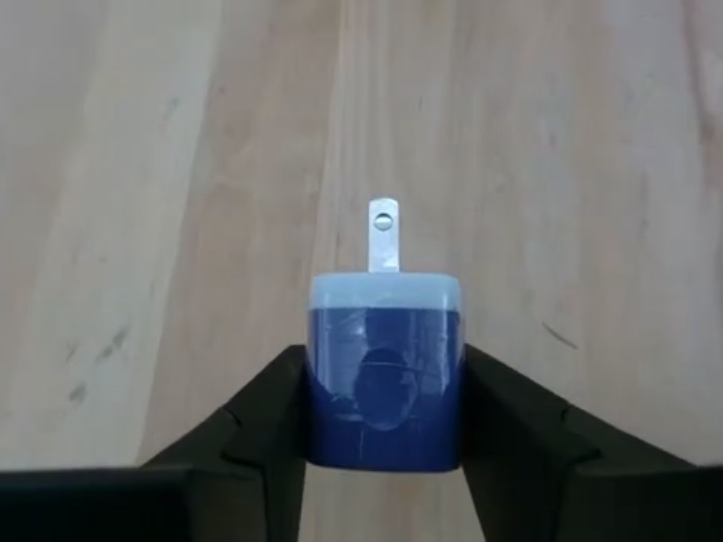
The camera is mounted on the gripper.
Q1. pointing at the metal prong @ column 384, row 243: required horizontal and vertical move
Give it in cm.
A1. right by 0.1 centimeters, up by 2.9 centimeters

